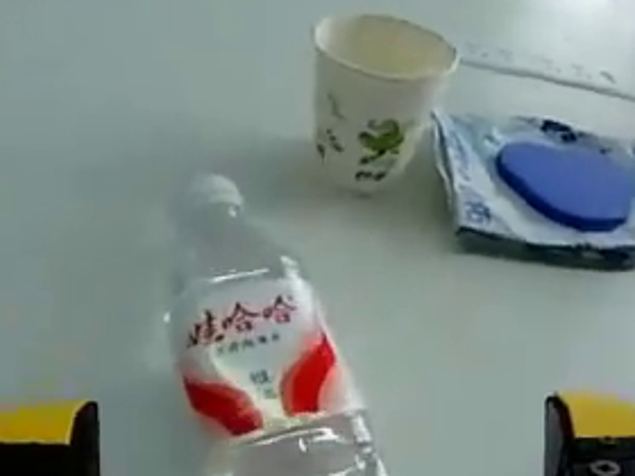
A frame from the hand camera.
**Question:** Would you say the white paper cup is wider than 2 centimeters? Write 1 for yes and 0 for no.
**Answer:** 1

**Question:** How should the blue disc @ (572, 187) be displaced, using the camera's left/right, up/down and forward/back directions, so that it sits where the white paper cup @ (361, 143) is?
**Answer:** 14.0 centimeters left, 2.0 centimeters up, 4.5 centimeters back

